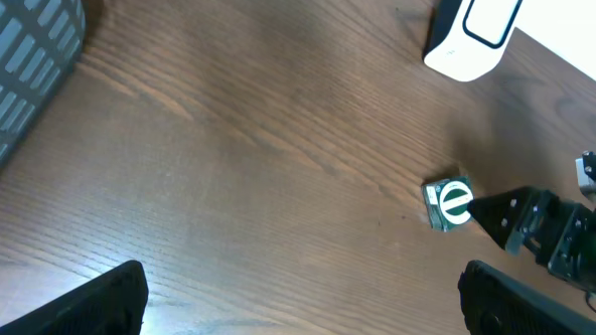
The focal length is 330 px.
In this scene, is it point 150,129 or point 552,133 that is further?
point 552,133

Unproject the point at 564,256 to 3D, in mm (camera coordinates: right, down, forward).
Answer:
(238, 79, 288)

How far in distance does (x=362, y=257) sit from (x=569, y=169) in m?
0.421

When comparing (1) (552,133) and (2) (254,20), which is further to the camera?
(1) (552,133)

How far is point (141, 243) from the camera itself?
1.089 feet

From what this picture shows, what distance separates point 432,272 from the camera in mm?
442

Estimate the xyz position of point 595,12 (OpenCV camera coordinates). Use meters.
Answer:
(0.439, -0.229, 0.473)

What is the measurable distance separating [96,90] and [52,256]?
0.544ft

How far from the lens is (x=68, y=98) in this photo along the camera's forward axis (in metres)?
0.321

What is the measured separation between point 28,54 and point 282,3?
276 mm

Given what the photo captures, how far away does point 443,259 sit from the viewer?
45.0cm

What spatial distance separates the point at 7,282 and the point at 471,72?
583 mm

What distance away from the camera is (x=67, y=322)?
65mm

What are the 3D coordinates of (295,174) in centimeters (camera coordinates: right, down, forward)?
(-0.3, 0.8, 39.0)

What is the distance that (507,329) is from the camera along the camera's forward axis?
76mm

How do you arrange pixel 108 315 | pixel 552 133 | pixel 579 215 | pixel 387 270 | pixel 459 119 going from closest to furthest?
pixel 108 315 → pixel 579 215 → pixel 387 270 → pixel 459 119 → pixel 552 133

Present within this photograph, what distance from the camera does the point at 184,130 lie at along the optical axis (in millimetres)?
354

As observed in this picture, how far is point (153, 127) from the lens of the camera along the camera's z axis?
0.344m

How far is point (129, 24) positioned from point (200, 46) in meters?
0.075

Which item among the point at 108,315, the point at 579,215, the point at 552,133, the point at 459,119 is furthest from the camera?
the point at 552,133

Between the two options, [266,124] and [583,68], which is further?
[583,68]

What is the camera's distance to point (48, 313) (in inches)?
2.52

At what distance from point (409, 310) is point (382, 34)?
372mm
